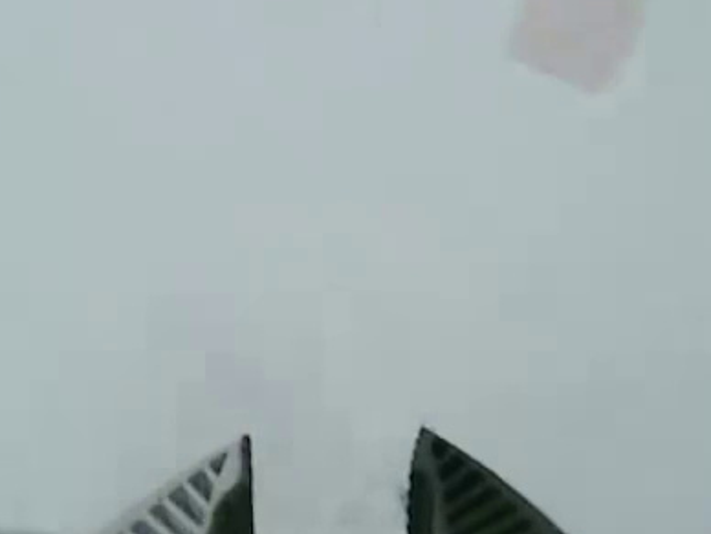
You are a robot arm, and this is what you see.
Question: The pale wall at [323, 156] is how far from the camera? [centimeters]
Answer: The camera is 40.6 centimeters from the pale wall at [323, 156].

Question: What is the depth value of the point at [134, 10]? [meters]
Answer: The point at [134, 10] sits about 0.366 meters away.

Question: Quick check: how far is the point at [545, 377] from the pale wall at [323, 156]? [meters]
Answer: approx 0.187 meters

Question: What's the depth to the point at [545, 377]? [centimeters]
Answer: 48.2 centimeters, roughly.

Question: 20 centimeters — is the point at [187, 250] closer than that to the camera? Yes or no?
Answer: no

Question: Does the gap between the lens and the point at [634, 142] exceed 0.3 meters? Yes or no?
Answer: yes

